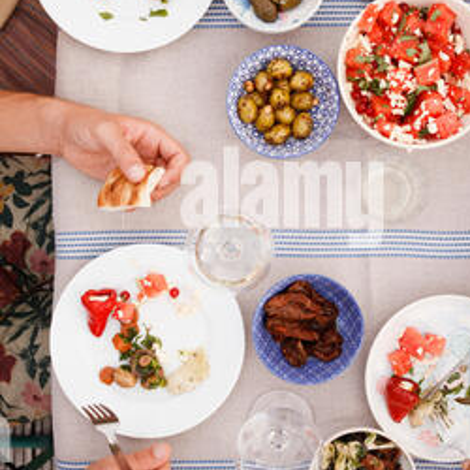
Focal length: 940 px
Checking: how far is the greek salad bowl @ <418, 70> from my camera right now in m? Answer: It's roughly 1.24 m from the lens.
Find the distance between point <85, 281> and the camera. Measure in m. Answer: About 1.27 m.
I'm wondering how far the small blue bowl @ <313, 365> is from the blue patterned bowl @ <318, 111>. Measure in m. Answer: Just about 0.34 m.
